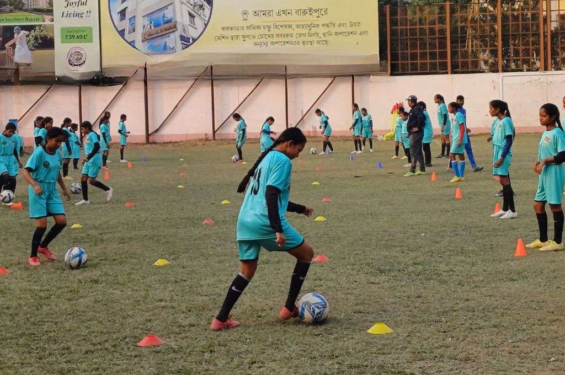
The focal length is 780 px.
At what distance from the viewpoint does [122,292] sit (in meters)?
7.84

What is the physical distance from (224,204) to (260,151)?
16638 millimetres

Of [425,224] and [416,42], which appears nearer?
[425,224]

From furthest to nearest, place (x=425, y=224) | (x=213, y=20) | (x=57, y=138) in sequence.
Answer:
(x=213, y=20)
(x=425, y=224)
(x=57, y=138)

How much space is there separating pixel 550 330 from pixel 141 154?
94.7 ft

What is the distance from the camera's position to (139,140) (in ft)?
135

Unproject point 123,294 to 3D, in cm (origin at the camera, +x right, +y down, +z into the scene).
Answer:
(-157, 106, 771)

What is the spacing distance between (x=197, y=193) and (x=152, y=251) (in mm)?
6982

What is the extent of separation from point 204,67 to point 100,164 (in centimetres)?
2400

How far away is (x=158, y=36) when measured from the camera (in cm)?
3966

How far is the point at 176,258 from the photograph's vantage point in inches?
381

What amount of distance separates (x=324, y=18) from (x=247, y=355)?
34680 mm

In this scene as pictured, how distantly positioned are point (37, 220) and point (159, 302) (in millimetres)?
2853

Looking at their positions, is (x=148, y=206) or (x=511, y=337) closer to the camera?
(x=511, y=337)

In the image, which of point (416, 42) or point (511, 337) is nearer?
point (511, 337)

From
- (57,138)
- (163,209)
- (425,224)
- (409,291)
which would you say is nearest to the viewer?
(409,291)

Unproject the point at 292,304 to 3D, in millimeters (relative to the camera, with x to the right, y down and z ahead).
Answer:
(85, 976, 6523)

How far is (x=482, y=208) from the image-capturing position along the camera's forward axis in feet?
43.3

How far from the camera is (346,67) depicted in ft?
131

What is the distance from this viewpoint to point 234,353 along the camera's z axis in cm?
567

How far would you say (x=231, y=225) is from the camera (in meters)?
12.3

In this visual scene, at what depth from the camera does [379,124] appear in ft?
133

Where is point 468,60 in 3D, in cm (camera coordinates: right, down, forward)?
(959, -655, 4019)
